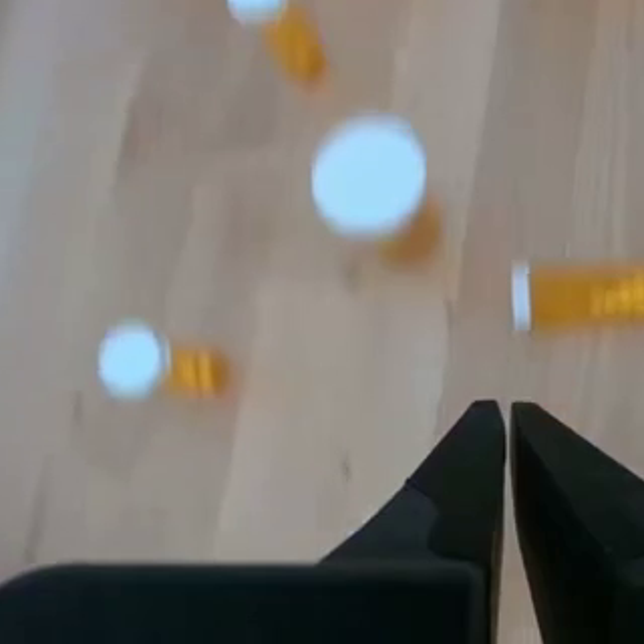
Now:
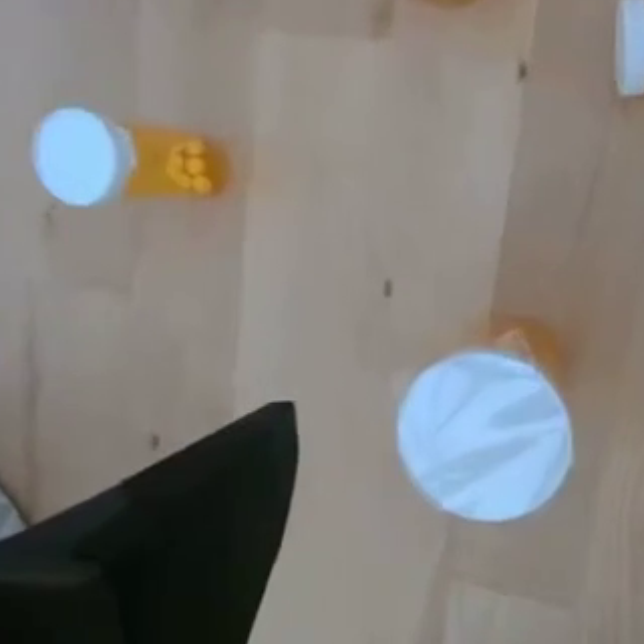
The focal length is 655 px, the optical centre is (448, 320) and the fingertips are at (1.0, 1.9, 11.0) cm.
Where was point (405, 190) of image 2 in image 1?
[361, 394]
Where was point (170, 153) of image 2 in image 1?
[187, 364]
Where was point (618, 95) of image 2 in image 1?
[515, 330]
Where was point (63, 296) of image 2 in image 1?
[77, 470]
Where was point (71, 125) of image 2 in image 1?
[130, 335]
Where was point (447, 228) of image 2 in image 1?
[392, 421]
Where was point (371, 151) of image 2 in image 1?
[337, 367]
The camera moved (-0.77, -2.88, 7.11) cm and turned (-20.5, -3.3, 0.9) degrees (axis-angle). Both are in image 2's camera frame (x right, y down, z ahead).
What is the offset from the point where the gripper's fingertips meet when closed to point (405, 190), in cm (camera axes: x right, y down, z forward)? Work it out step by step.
In image 1: (361, 394)
Lens distortion: small
Without the rotation = (361, 394) rotated by (20.5, 3.3, -0.9) degrees = (397, 157)
Parallax in y = 157 - 190 = -33 px
Pixels from centre = 157 - 320 = -163 px
Depth = (focal length * move down - pixels from centre * move ahead) / parallax = (655 * (-2.88) - (-163) * 7.11) / (-33) = (-1886.4 - (-1158.93)) / (-33) = -727.47 / (-33) = 22.0 cm
Right of the camera = (x - centre x) * depth / focal length = (405 - 448) * 22.0 / 655 = -1.4 cm
Down from the camera = (y - centre y) * depth / focal length = (190 - 320) * 22.0 / 655 = -4.4 cm
From the fingertips = (right, down, depth) - fingertips = (-1.4, -4.4, 22.0) - (1.0, 1.9, 11.0) = (-2.4, -6.3, 11.0) cm
Between the fingers? no
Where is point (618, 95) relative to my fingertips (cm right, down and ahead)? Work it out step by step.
In image 1: (515, 330)
Lens distortion: small
Without the rotation = (515, 330) rotated by (20.5, 3.3, -0.9) degrees = (557, 84)
Parallax in x = 557 - 618 = -61 px
Pixels from centre = 557 - 448 = 109 px
Depth = (focal length * move right - pixels from centre * move ahead) / parallax = (655 * (-0.77) - 109 * 7.11) / (-61) = (-504.35 - 774.99) / (-61) = -1279.34 / (-61) = 21.0 cm
Right of the camera = (x - centre x) * depth / focal length = (618 - 448) * 21.0 / 655 = 5.5 cm
Down from the camera = (y - centre y) * depth / focal length = (95 - 320) * 21.0 / 655 = -7.2 cm
From the fingertips = (right, down, depth) - fingertips = (5.5, -7.2, 21.0) - (1.0, 1.9, 11.0) = (4.5, -9.1, 10.0) cm
Between the fingers? no
